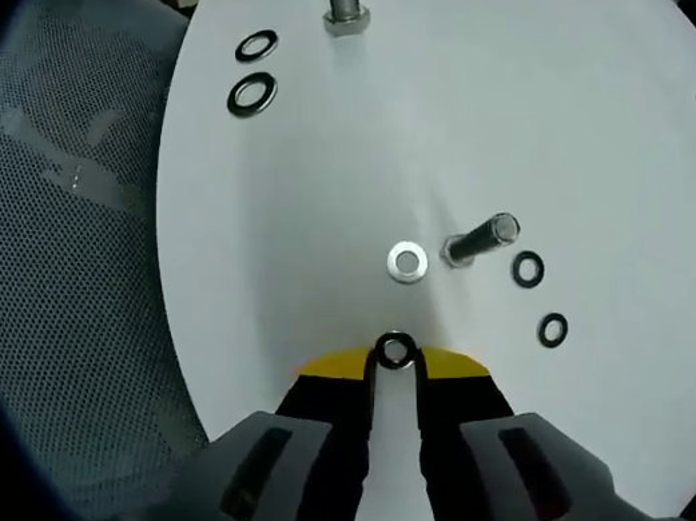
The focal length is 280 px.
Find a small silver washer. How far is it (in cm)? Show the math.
Pixel: (404, 247)
Endpoints: (407, 242), (407, 283)
Apparent size = 283 − 242 = 41 px
Real size ≈ 2.0 cm
Distance = focal length × real size / apparent size = 280 × 2.0 / 41 = 13.7 cm
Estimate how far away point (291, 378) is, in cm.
12.3
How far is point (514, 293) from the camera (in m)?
0.131
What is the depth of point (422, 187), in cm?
14.3
